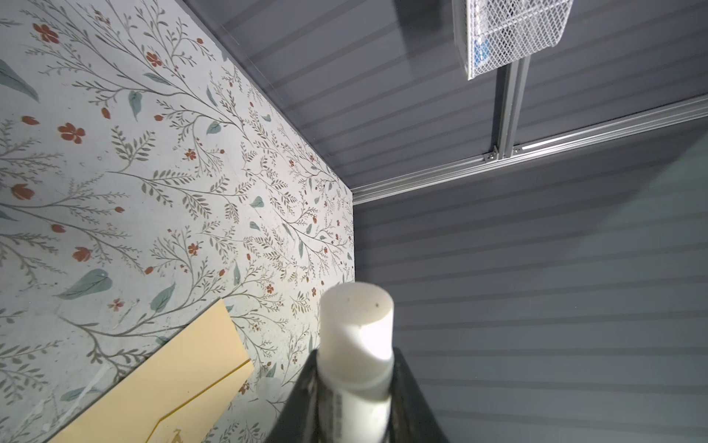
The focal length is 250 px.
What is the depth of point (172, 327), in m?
0.265
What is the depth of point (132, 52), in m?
0.276
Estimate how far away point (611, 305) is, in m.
0.501
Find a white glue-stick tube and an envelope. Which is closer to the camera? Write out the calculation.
White glue-stick tube: at (355, 353), depth ≈ 6.8 cm
Envelope: at (166, 405), depth ≈ 24.4 cm
Compare the depths: 6.8 < 24.4
Answer: white glue-stick tube
